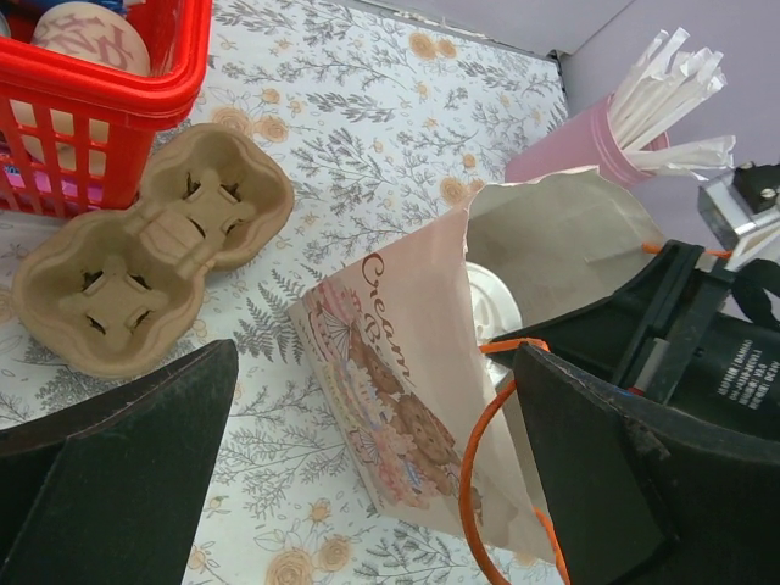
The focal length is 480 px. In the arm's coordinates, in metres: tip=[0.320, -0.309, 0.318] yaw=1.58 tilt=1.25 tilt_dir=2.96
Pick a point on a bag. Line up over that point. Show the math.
Bag: at (385, 328)
Where the gripper would land: (204, 414)
Error right in the image ≈ 0.064 m
Error up in the image ≈ 0.040 m
Image right, in the arm's axes = (cos(yaw), sin(yaw)) = (cos(1.58), sin(1.58)) = (-0.009, 1.000)
Image up, in the arm's axes = (-sin(yaw), cos(yaw)) = (-1.000, -0.009)
Move = error right * image right + error up * image up = 0.064 * (-0.009, 1.000) + 0.040 * (-1.000, -0.009) = (-0.041, 0.064) m
New position = tip + move = (0.320, -0.309) + (-0.041, 0.064) = (0.279, -0.245) m
Length of the move = sqrt((-0.041)^2 + 0.064^2) = 0.076 m
Lined up before the move (within 0.02 m)? 0.076 >= 0.02, so no
